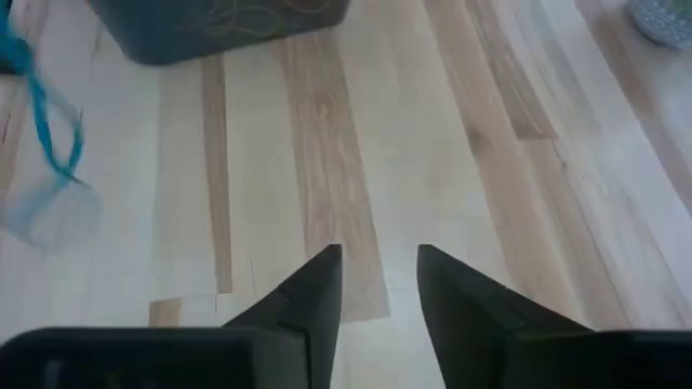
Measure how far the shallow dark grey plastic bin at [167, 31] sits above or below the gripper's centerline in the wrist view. Up 76 mm.
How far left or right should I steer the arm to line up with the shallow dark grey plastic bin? Left 124 mm.
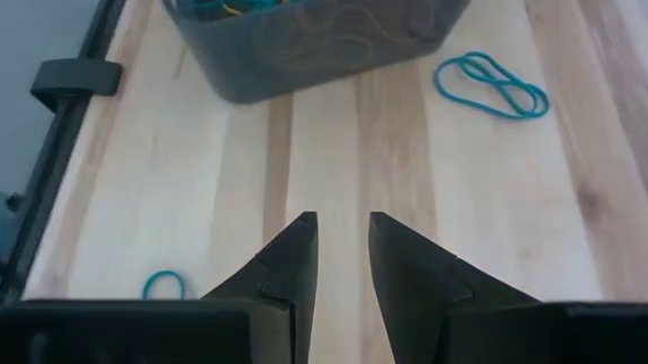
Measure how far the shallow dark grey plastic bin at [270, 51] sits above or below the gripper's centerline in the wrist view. Up 40 mm.
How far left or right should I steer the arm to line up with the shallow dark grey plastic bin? Left 33 mm.
